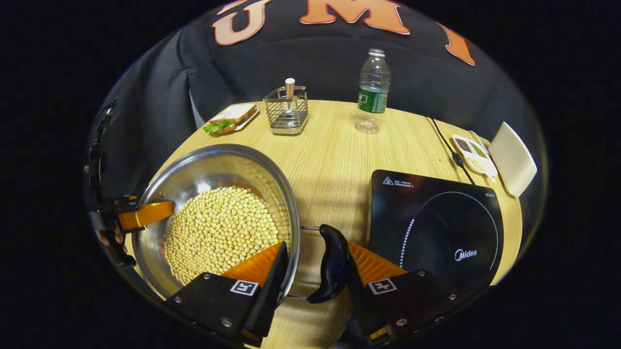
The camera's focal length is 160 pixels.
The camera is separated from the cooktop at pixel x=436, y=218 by 5.6 inches.
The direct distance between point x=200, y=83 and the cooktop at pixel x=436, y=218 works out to 36.8 inches.
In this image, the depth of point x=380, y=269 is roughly 3.2 inches.
